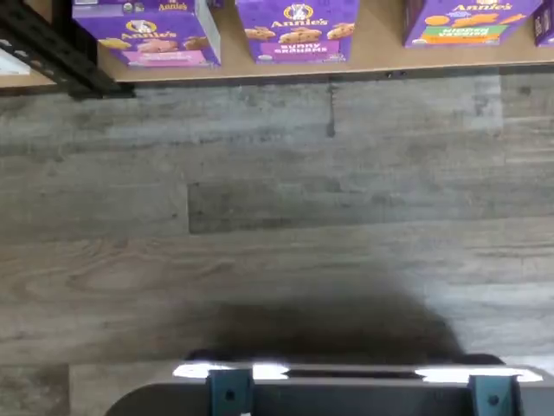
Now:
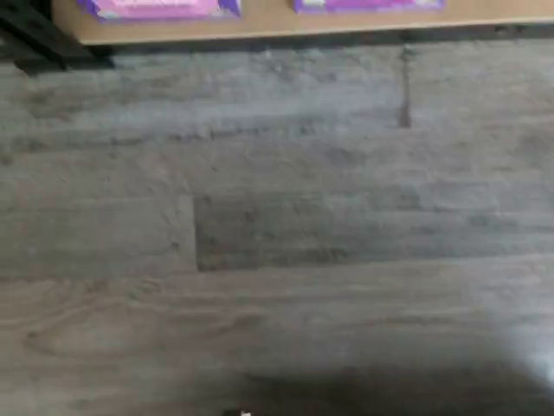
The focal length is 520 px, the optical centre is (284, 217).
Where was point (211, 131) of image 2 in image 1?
[200, 139]
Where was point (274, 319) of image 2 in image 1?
[241, 266]
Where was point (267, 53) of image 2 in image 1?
[240, 88]
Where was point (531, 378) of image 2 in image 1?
[414, 305]
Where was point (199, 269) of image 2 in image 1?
[190, 232]
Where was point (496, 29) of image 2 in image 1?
[386, 74]
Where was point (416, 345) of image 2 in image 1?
[337, 283]
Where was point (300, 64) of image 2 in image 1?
[262, 95]
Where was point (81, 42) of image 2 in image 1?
[115, 80]
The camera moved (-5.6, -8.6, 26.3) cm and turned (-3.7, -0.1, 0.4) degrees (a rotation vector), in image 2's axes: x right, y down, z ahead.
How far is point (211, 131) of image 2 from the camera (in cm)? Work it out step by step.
In image 1: (200, 139)
Lens distortion: small
With the camera's turn undone = (200, 139) rotated by (3.7, 0.1, -0.4) degrees = (199, 105)
Shift in y = 105 - 131 = -26 px
Pixels from centre = 105 - 217 = -112 px
Depth = (focal length * move down - pixels from centre * move ahead) / shift = (520 * (-8.6) - (-112) * 26.3) / (-26) = (-4472 - (-2945.6)) / (-26) = -1526.4 / (-26) = 58.7 cm
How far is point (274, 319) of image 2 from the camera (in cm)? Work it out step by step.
In image 1: (241, 266)
Lens distortion: small
With the camera's turn undone = (241, 266) rotated by (3.7, 0.1, -0.4) degrees = (242, 233)
Shift in y = 233 - 319 = -86 px
Pixels from centre = 233 - 217 = 16 px
Depth = (focal length * move down - pixels from centre * move ahead) / shift = (520 * (-8.6) - 16 * 26.3) / (-86) = (-4472 - 420.8) / (-86) = -4892.8 / (-86) = 56.9 cm
